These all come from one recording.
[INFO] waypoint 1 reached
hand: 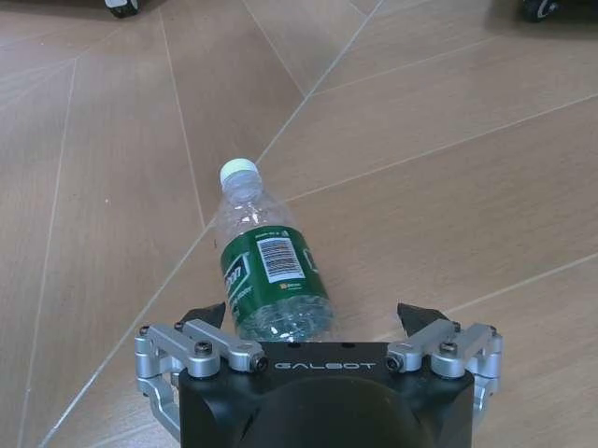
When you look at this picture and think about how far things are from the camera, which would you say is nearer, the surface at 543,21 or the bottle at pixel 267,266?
the bottle at pixel 267,266
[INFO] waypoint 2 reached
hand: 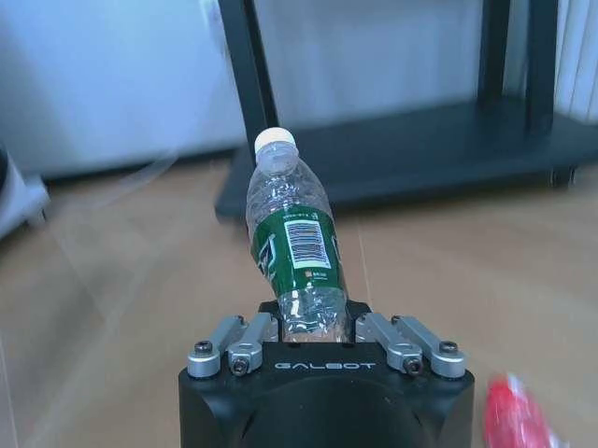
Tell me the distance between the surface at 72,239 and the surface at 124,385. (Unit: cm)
50.8 cm
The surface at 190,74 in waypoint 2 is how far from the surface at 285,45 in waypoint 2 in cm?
26.1 cm
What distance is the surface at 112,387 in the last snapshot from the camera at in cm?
42.8 cm
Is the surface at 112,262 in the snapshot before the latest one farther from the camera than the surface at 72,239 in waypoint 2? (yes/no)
no
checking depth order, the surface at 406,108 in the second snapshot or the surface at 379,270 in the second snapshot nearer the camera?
the surface at 379,270 in the second snapshot
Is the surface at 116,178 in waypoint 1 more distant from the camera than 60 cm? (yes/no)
no
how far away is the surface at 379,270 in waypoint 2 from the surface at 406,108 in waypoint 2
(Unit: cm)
57.5 cm
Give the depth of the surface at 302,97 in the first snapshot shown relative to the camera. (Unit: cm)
41.0 cm
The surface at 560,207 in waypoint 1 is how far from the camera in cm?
27.6 cm
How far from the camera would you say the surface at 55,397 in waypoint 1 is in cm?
24.1 cm
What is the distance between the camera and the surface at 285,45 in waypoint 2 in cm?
91.3 cm
